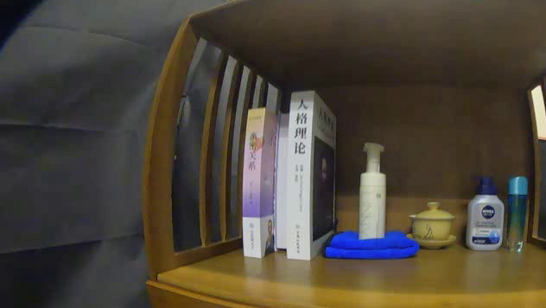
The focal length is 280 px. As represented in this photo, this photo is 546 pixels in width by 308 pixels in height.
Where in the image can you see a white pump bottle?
[372, 193]

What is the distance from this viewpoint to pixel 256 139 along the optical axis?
0.41 m

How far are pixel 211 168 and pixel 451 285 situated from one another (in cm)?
35.6

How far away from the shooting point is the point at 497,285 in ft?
0.60

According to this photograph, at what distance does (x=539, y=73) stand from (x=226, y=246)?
634 mm

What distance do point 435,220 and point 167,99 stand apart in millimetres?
429

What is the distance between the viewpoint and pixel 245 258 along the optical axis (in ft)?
1.22

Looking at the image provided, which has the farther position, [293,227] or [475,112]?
[475,112]

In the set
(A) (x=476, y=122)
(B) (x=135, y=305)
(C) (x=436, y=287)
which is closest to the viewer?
(C) (x=436, y=287)

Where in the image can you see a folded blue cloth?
(372, 244)

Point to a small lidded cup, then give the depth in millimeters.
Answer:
(433, 225), 370 millimeters

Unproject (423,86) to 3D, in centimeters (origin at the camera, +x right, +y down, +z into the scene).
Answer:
(29.0, -17.6, 51.3)

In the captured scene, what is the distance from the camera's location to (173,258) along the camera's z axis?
0.32 meters

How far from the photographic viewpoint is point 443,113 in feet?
1.58

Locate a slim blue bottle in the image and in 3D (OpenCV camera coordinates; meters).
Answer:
[517,213], at (0.380, 0.089, 0.316)

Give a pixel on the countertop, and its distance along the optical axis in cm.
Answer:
(403, 279), 24.3 cm

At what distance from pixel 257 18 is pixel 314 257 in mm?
396

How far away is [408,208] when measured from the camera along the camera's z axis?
47.3cm

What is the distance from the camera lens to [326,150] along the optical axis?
462mm

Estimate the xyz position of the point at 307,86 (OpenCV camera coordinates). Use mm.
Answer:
(67, -172, 609)

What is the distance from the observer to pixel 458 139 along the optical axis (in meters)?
0.46

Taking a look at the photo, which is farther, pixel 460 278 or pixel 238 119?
pixel 238 119
